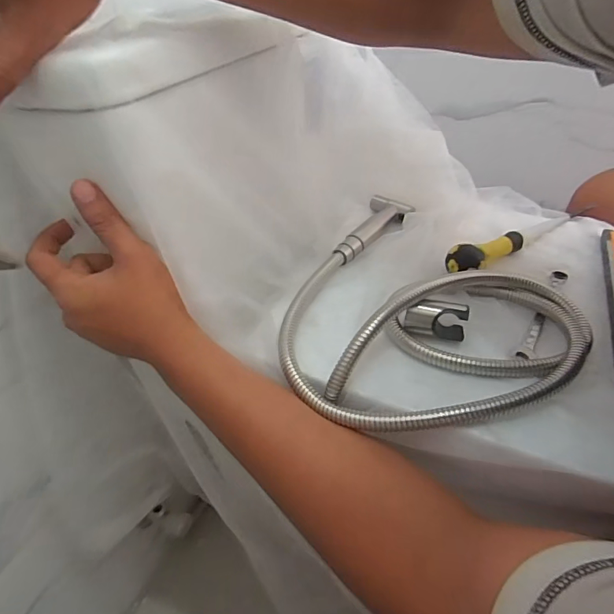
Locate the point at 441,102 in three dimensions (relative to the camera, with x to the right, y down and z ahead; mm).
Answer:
(222, -339, 712)

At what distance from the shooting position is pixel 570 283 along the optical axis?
41.7cm

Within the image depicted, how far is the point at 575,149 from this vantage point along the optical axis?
706mm

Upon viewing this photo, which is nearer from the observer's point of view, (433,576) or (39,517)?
(433,576)

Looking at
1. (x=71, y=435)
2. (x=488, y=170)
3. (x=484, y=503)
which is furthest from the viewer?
(x=488, y=170)

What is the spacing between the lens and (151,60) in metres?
0.284

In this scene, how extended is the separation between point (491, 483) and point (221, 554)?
521 millimetres

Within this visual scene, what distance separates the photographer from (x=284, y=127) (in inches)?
15.49

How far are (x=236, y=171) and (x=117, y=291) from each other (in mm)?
134

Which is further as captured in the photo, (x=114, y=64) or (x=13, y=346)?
(x=13, y=346)

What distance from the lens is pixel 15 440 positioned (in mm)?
388

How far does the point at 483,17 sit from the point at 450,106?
0.438 meters

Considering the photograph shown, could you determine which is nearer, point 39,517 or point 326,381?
point 326,381

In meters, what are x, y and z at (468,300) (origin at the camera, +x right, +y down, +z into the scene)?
(0.154, -0.006, 0.412)

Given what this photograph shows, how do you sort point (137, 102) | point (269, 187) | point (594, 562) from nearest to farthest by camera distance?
point (594, 562), point (137, 102), point (269, 187)

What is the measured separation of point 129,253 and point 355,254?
0.229 m

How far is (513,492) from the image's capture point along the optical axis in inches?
11.94

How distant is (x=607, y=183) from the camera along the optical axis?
567mm

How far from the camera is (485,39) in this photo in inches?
12.63

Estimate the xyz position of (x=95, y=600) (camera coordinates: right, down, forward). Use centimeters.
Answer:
(-28.7, 39.8, 58.5)

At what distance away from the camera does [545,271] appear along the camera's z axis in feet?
1.429

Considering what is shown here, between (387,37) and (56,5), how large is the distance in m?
0.228

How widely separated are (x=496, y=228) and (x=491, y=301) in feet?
0.445
